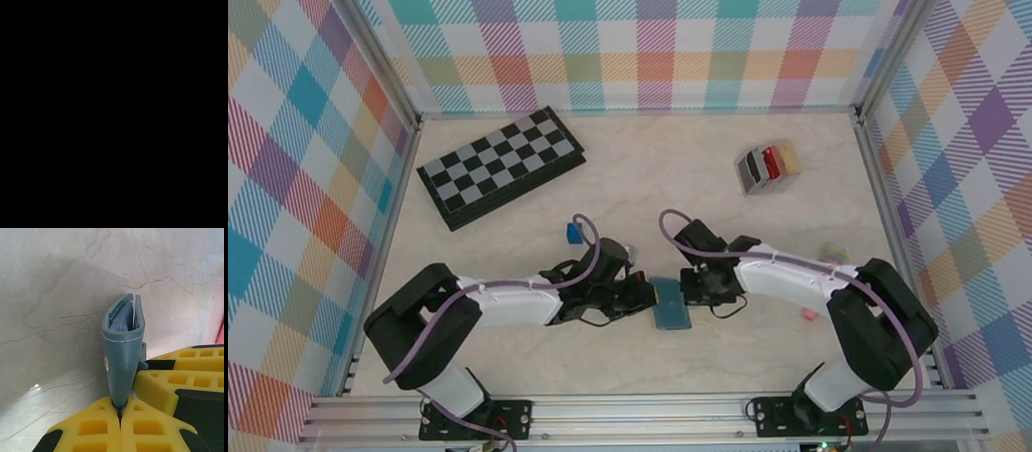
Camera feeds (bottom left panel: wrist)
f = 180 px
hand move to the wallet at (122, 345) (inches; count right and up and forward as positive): +0.0, +1.6, -0.2
